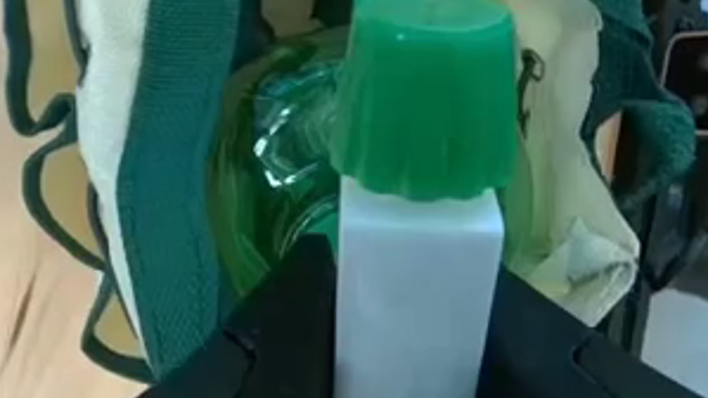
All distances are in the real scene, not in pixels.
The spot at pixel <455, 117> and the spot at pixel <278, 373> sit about 27 mm from each other.
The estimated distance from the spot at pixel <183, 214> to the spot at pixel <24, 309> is 145 mm.
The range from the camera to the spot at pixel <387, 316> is 74 mm.
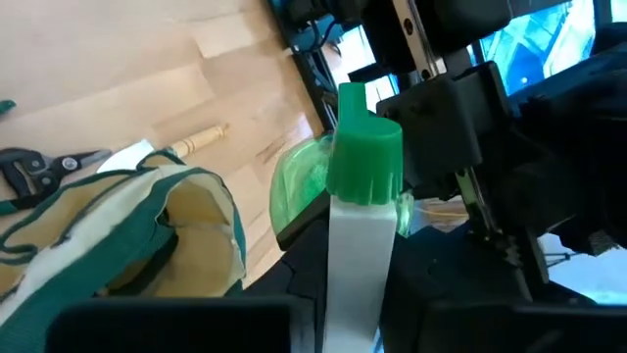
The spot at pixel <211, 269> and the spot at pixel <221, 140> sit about 191 mm from each other.
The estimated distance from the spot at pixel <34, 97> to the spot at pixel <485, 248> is 339 mm.
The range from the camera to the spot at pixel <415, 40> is 122 mm.
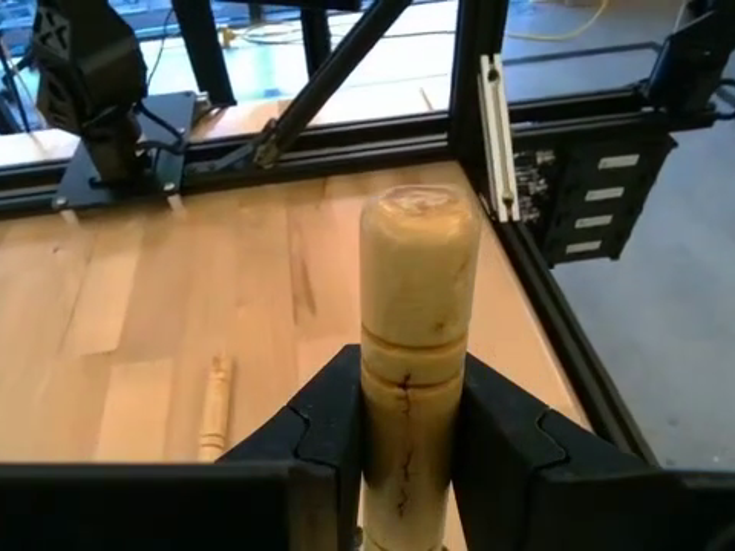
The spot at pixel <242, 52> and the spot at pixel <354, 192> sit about 2606 mm from each other.
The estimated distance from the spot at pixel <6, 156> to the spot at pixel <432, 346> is 669 mm.
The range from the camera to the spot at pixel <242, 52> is 2743 mm.
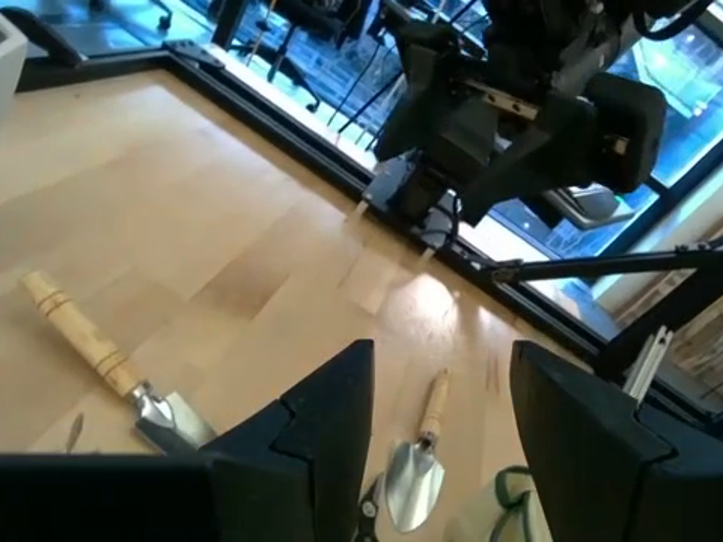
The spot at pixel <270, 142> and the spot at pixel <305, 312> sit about 296 mm from each other.
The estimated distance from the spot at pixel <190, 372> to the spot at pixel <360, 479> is 278 mm.
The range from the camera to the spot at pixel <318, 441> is 62 mm.
